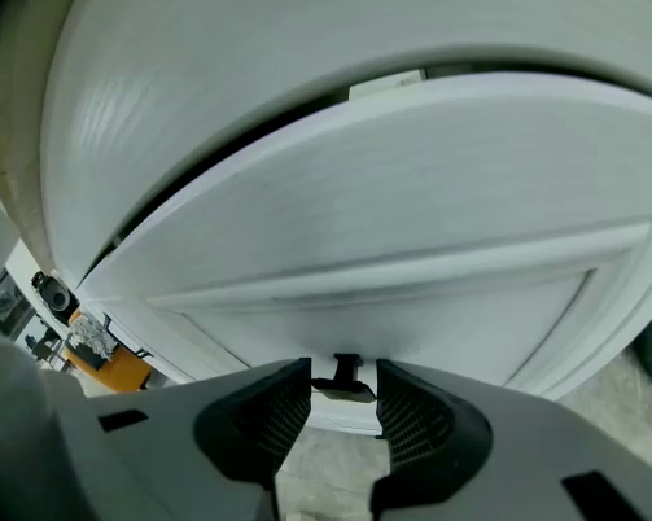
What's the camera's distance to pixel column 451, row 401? Depth: 4.9 centimeters.
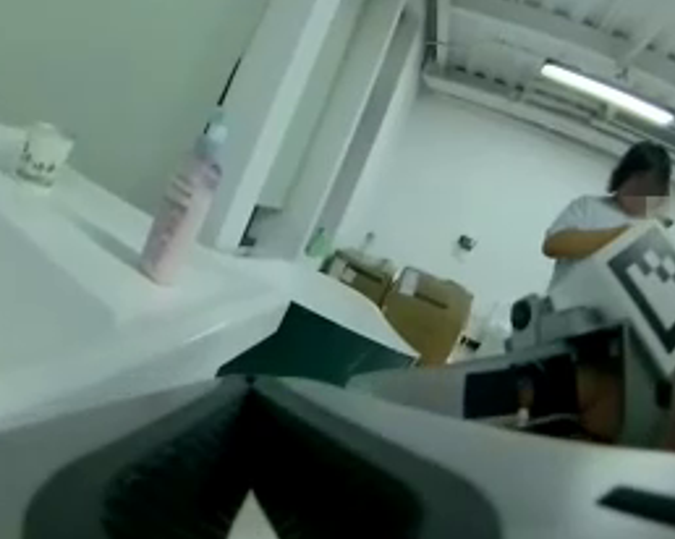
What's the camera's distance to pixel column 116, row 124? Depth: 90.9 centimeters.
